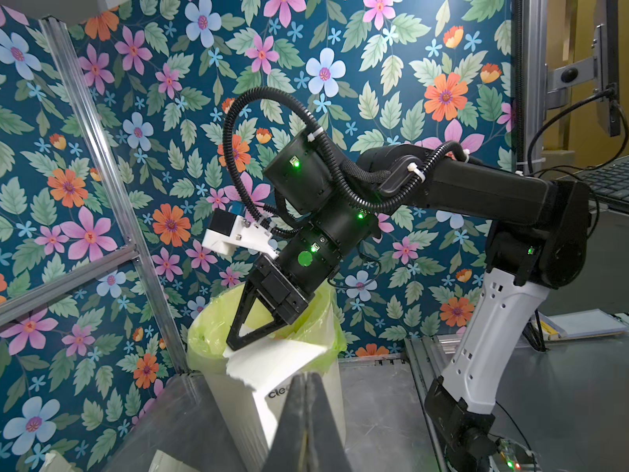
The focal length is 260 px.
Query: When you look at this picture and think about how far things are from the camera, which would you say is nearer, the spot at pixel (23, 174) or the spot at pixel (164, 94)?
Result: spot at pixel (23, 174)
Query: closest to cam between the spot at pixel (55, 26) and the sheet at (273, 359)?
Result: sheet at (273, 359)
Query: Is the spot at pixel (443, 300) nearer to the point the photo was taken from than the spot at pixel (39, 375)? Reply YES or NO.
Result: NO
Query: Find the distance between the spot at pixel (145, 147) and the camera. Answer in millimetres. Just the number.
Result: 703
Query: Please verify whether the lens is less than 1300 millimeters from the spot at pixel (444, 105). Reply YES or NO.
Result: YES
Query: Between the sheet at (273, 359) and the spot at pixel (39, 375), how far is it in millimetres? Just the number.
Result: 578
